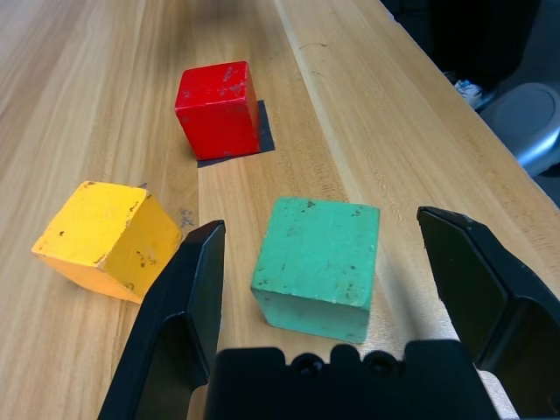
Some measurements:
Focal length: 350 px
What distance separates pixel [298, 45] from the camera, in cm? Maybe 28.8 centimetres.
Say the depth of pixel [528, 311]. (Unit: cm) 7.2 centimetres from the camera.
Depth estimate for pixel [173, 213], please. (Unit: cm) I'd estimate 19.6 centimetres.
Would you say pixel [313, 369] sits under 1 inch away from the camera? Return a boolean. false
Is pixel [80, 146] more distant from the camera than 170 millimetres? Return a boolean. true
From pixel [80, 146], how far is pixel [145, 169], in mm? I'd say 65 millimetres.
